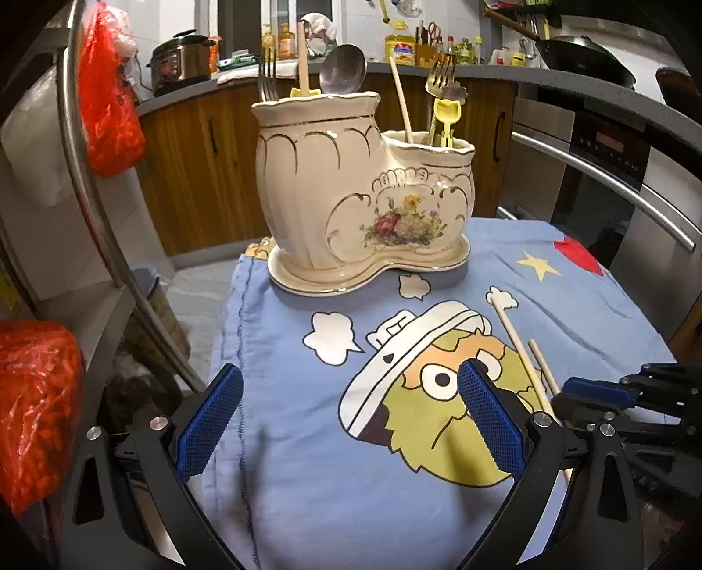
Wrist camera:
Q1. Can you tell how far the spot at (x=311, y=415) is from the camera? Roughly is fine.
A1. Approx. 0.14 m

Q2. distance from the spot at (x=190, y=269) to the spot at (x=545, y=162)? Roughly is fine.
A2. Approx. 1.38 m

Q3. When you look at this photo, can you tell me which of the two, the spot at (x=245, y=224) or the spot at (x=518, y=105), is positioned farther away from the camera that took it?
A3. The spot at (x=245, y=224)

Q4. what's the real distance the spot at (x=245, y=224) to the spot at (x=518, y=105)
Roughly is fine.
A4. Approx. 1.06 m

